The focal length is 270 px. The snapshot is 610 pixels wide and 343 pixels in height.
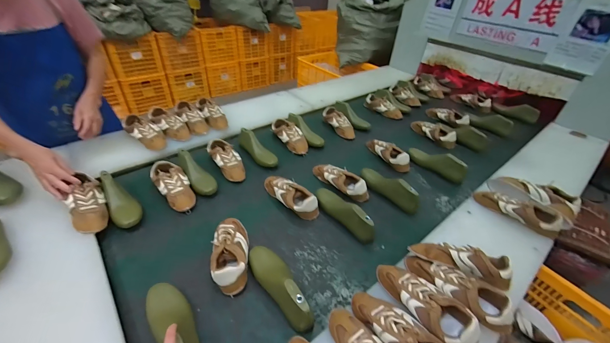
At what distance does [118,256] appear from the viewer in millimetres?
717

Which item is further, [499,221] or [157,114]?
[157,114]

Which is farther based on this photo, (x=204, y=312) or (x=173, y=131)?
(x=173, y=131)

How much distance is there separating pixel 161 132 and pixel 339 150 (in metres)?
0.740

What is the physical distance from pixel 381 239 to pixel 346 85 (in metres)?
1.112

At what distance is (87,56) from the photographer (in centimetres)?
102.8

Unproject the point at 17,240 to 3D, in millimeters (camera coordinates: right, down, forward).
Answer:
(-737, 178, 702)

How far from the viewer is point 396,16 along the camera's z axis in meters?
2.012

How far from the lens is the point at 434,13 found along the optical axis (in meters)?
1.706

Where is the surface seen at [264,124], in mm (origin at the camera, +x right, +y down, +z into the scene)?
(-187, -221, 1258)

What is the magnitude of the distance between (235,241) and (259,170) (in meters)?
0.364

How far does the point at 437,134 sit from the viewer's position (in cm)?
127.0

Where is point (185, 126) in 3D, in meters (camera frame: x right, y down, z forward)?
(-0.499, -0.188, 1.130)

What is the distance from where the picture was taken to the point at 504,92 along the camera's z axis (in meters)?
1.770

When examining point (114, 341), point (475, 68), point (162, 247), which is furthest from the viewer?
point (475, 68)

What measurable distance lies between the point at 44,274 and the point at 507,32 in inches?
86.03

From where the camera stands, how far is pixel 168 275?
0.700 metres

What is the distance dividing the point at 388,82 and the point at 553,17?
0.834m

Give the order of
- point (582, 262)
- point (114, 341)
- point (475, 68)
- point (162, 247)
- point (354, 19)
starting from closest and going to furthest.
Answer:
point (114, 341) < point (162, 247) < point (582, 262) < point (475, 68) < point (354, 19)

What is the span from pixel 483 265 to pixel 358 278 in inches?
11.68

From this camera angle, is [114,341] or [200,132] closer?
[114,341]

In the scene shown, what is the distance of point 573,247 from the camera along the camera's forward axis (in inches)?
41.09

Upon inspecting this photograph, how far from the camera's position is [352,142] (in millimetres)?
1242
